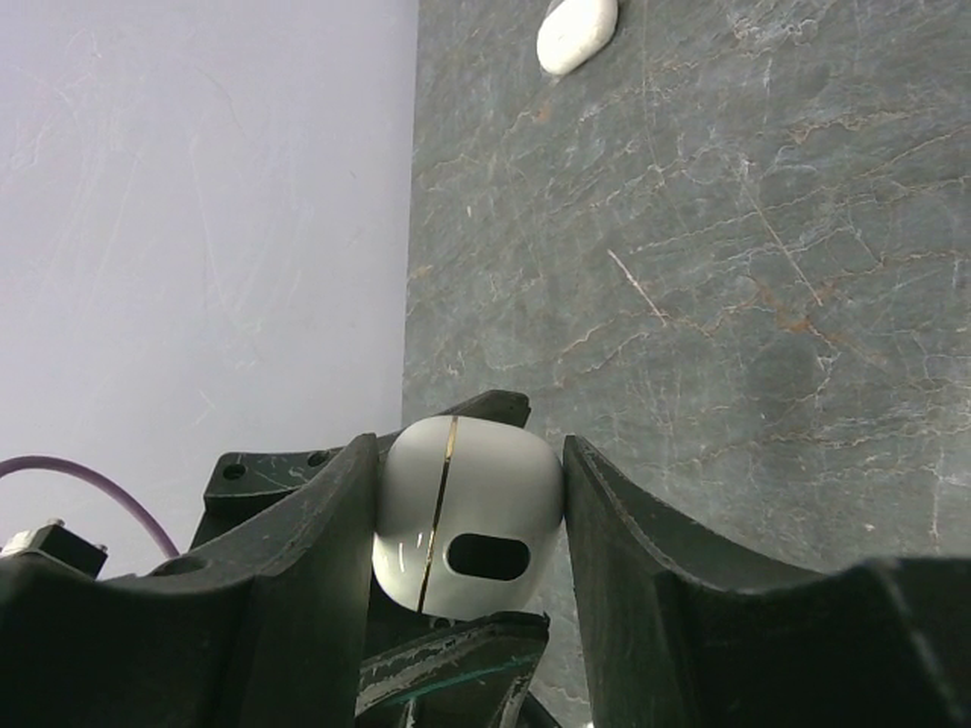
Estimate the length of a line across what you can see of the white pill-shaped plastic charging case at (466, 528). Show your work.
Real size: about 4.8 cm
Edge pixels: (451, 616), (485, 420)
Apparent size = sqrt((485 - 451)^2 + (616 - 420)^2) = 199 px
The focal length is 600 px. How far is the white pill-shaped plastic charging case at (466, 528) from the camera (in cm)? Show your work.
Depth = focal length * real size / apparent size = 600 * 4.8 / 199 = 14.5 cm
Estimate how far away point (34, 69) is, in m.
0.551
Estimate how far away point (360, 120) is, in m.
0.699
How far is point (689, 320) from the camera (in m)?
0.314
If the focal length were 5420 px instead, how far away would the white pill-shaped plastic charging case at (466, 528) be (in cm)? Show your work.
Depth = focal length * real size / apparent size = 5420 * 4.8 / 199 = 130.7 cm
